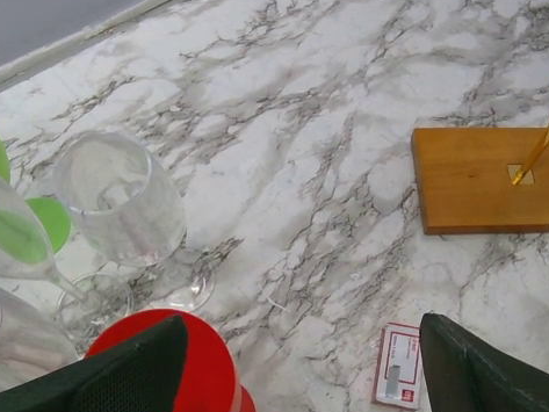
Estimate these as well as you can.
Operator: left or right: which way should the small card move to be centred horizontally in the shot?
Robot: left
Operator: i'm wondering: would 4 centimetres forward take the fingertips past the small card?
Robot: no
